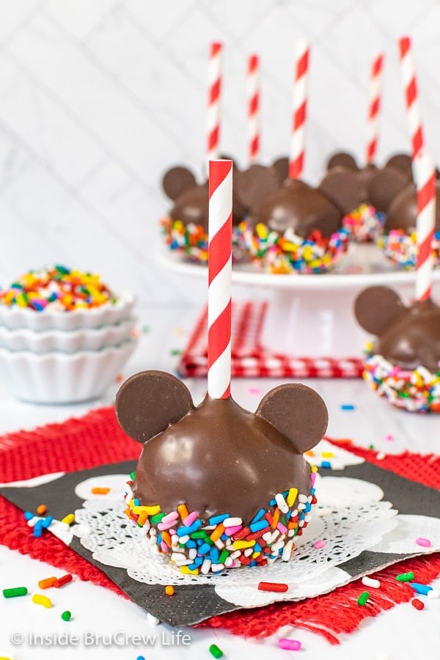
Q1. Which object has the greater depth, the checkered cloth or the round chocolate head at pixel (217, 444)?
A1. checkered cloth

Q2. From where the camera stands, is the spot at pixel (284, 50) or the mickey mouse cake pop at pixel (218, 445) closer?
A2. mickey mouse cake pop at pixel (218, 445)

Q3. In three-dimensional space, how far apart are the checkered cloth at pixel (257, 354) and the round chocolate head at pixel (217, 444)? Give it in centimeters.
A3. 24.0

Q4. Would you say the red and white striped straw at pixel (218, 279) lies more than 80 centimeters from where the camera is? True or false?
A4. False

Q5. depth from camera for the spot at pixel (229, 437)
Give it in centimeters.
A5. 39.6

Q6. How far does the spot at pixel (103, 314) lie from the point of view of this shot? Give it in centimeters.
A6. 56.0

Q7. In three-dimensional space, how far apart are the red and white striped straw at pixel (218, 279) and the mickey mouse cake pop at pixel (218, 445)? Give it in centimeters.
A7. 4.7

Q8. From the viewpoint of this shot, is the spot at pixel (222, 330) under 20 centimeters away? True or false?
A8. False

